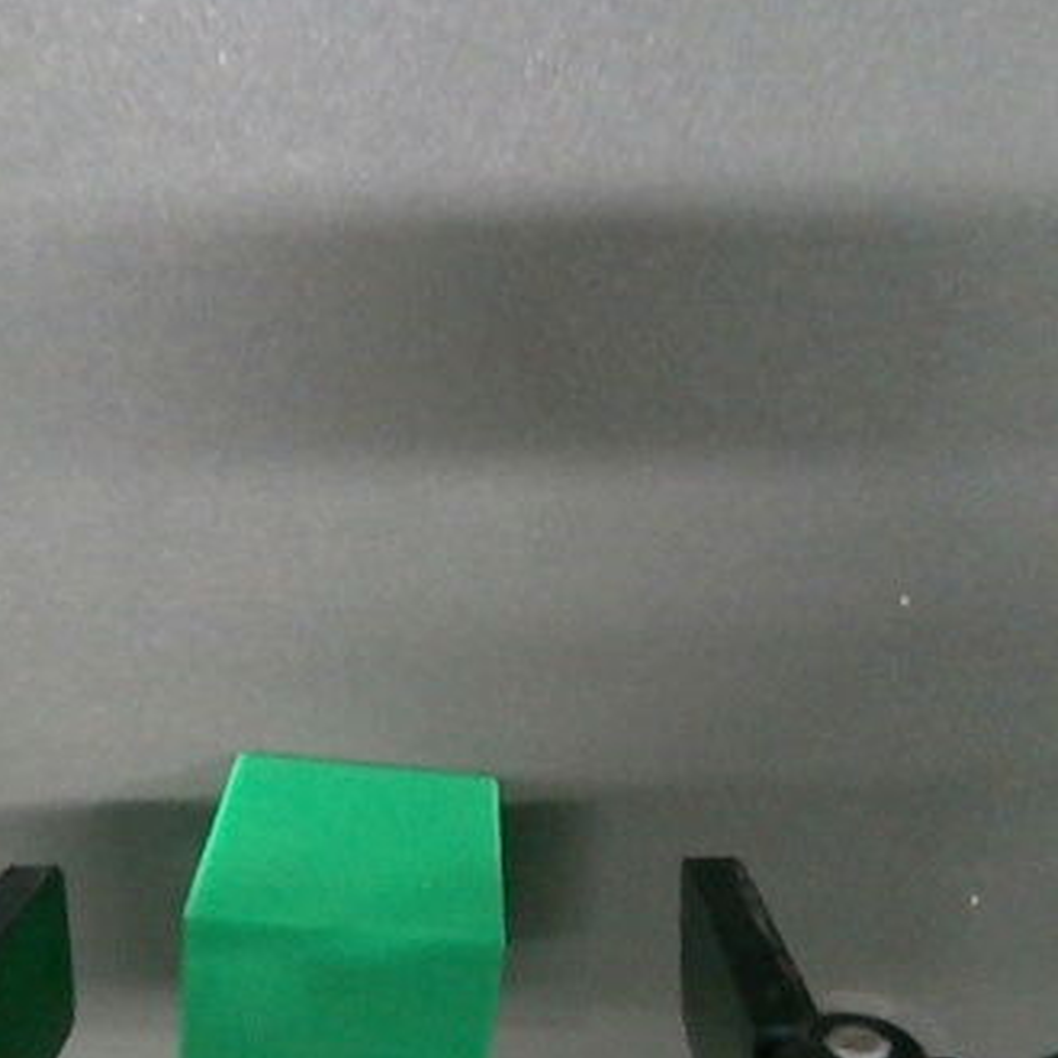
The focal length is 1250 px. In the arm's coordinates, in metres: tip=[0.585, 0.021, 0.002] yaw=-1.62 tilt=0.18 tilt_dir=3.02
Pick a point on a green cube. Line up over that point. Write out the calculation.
Green cube: pixel (342, 969)
Where the gripper would land: (378, 961)
Gap right in the picture ≈ -0.001 m
Gap up in the picture ≈ 0.019 m
Picture right, in the arm's axes = (cos(yaw), sin(yaw)) = (cos(-1.62), sin(-1.62)) = (-0.049, -0.999)
Picture up, in the arm's axes = (-sin(yaw), cos(yaw)) = (0.999, -0.049)
Move = gap right · picture right + gap up · picture up = -0.001 · (-0.049, -0.999) + 0.019 · (0.999, -0.049) = (0.019, 0.000) m
New position = tip + move = (0.585, 0.021) + (0.019, 0.000) = (0.604, 0.021) m
Length of the move = √(0.019² + 0.000²) = 0.019 m
Lined up before the move (within 0.02 m)? 0.019 < 0.02, so yes
